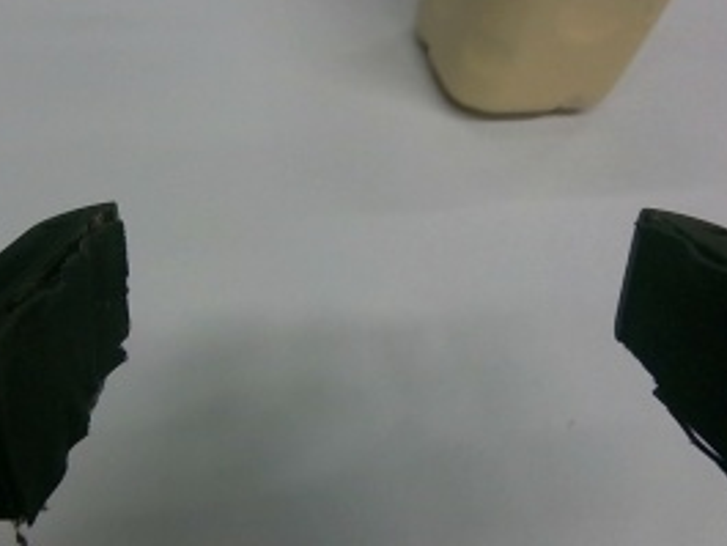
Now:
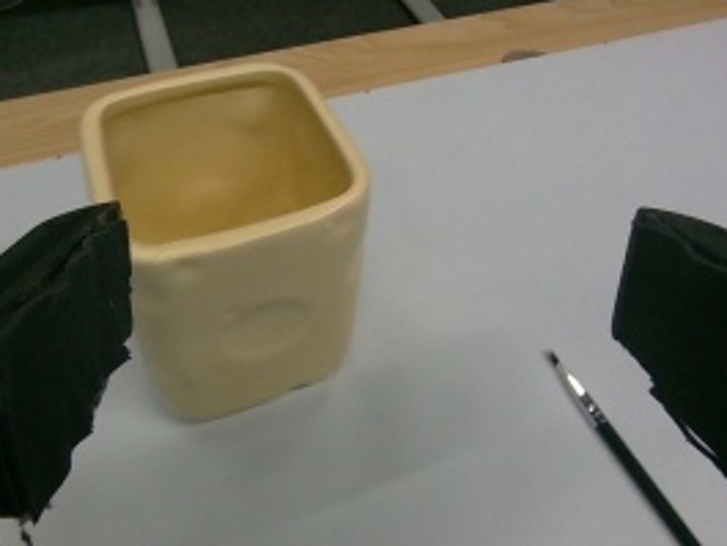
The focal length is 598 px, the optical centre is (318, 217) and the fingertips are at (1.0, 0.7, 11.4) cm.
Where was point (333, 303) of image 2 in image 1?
out of view
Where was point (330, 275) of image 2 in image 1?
out of view
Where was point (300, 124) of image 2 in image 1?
out of view
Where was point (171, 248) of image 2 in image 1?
out of view
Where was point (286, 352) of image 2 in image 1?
[593, 46]
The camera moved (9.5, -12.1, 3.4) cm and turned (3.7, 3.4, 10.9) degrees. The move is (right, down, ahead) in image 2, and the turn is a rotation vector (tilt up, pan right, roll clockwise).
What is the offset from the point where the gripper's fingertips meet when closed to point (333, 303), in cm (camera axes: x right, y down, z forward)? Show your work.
Same point in image 1: out of view, so can't triangulate
Depth by eye ≈ 20.6 cm
Right of the camera = (x - centre x) · depth / focal length = (333 - 318) · 20.6 / 598 = 0.5 cm
Down from the camera = (y - centre y) · depth / focal length = (303 - 217) · 20.6 / 598 = 3.0 cm
From the fingertips = (right, down, depth) - fingertips = (0.5, 3.0, 20.6) - (1.0, 0.7, 11.4) = (-0.5, 2.3, 9.2) cm
Is that point where the fingertips would close? no
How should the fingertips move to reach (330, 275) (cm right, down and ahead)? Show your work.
Same point in image 1: out of view, so can't triangulate
Depth by eye ≈ 19.2 cm
Right of the camera = (x - centre x) · depth / focal length = (330 - 318) · 19.2 / 598 = 0.4 cm
Down from the camera = (y - centre y) · depth / focal length = (275 - 217) · 19.2 / 598 = 1.9 cm
From the fingertips = (right, down, depth) - fingertips = (0.4, 1.9, 19.2) - (1.0, 0.7, 11.4) = (-0.6, 1.2, 7.8) cm
Is that point where the fingertips would close? no
